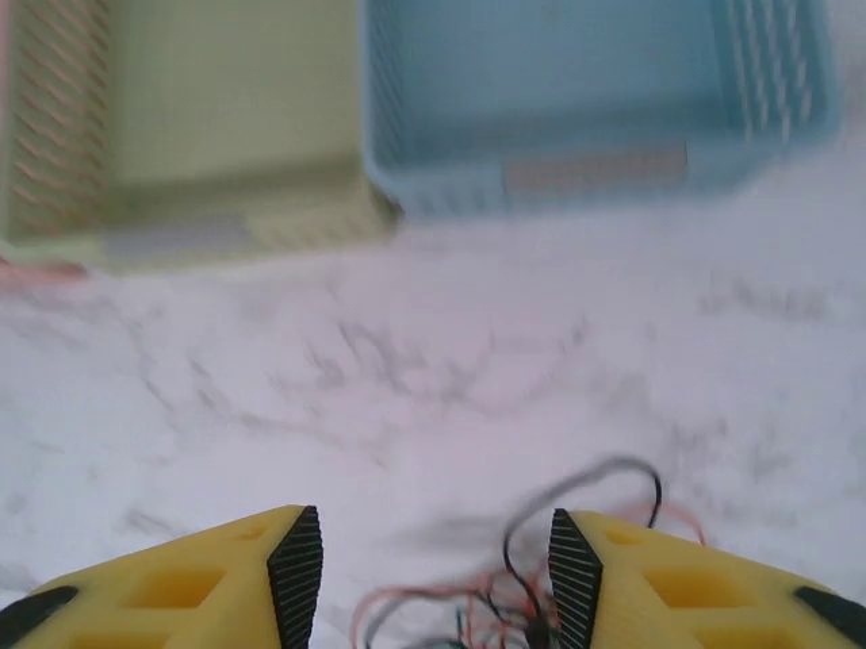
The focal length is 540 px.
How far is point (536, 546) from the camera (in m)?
0.29
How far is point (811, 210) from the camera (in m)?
0.30
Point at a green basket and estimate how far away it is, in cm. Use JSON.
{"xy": [181, 131], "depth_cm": 36.6}
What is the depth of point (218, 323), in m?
0.34
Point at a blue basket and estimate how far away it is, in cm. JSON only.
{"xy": [506, 104], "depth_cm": 33.1}
